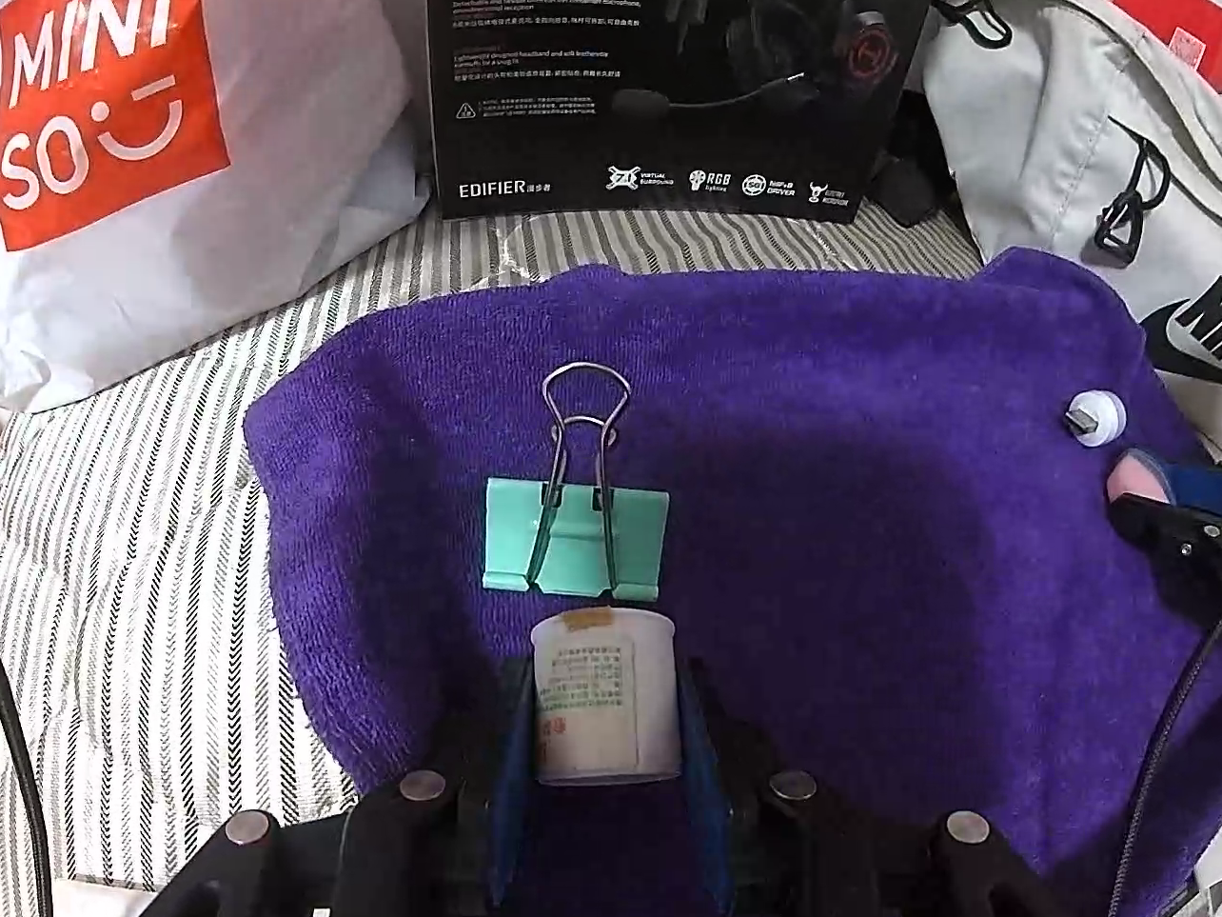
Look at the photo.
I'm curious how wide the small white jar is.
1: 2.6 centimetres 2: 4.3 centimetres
1: 2.6 centimetres
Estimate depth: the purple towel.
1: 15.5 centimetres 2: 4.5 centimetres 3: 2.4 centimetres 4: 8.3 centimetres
1: 15.5 centimetres
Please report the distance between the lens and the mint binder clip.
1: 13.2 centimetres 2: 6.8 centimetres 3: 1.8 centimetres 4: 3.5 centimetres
1: 13.2 centimetres
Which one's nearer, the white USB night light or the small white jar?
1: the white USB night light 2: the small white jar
2: the small white jar
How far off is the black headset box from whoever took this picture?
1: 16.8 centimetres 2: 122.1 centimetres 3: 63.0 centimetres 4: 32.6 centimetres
1: 16.8 centimetres
